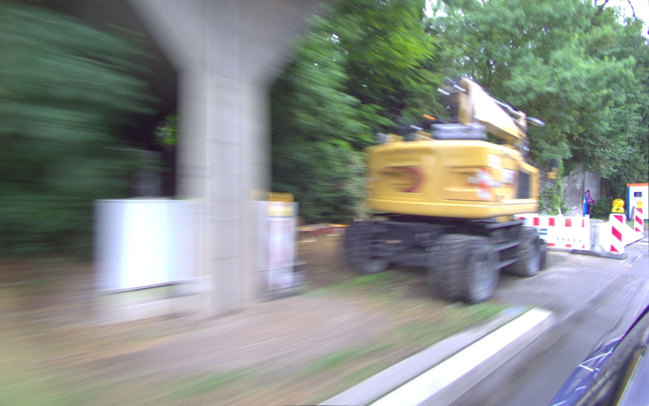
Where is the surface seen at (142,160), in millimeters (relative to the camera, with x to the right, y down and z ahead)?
(-3172, -663, 5979)

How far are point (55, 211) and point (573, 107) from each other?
68.2 ft

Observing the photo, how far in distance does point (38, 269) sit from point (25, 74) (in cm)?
328

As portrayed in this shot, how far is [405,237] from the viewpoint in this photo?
19.6 ft

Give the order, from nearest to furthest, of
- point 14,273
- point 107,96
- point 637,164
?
point 107,96, point 14,273, point 637,164

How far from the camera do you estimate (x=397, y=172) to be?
595 cm

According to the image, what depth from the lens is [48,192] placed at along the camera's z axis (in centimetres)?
507

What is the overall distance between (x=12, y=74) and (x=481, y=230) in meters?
6.42

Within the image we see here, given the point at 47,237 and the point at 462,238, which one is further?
the point at 47,237

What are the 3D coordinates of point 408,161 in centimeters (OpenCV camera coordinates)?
(152, -62, 580)

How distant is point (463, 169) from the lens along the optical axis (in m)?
5.39

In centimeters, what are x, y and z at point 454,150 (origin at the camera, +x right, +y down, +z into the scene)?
(215, -75, 538)

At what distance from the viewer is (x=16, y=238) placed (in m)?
5.16

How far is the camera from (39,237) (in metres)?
5.53

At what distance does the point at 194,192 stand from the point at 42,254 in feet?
10.8

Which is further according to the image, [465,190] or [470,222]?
[470,222]

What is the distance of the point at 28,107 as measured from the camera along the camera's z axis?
3.95m

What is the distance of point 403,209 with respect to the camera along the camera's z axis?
5857mm

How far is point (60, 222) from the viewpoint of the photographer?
4.86 metres

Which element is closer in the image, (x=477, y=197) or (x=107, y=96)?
(x=107, y=96)

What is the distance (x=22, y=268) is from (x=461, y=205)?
678 centimetres

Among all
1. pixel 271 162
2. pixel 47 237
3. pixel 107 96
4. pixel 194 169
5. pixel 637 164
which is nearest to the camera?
pixel 107 96

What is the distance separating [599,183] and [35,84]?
1549 inches
